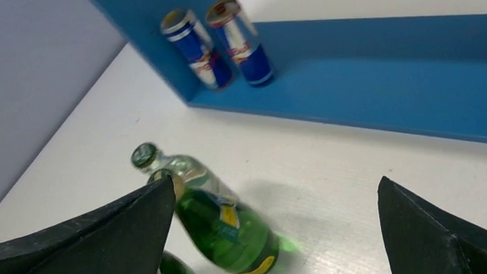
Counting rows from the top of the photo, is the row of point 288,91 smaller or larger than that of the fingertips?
Smaller.

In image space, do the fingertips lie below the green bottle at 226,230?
No.

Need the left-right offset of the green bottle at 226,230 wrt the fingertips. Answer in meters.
0.052 m left.

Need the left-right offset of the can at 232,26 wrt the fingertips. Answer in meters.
0.071 m left.

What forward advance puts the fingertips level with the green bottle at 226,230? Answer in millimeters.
68 mm.

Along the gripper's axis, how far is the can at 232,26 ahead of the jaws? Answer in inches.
13.4 in.

